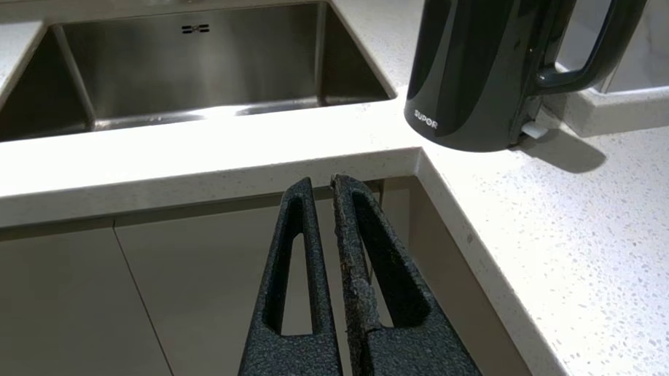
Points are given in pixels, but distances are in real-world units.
- How far would I have to move to get from the spot at (94, 318) to the spot at (659, 68) in a straight line? A rough figure will do.
- roughly 71 centimetres
- How far would I have to move to get from the spot at (71, 45) to the spot at (177, 306) in a straight line? A rough figure will do.
- roughly 52 centimetres
- How far would I have to move to get from the spot at (202, 154) to the spot at (355, 40) in a straight line? A rough figure will do.
- roughly 36 centimetres
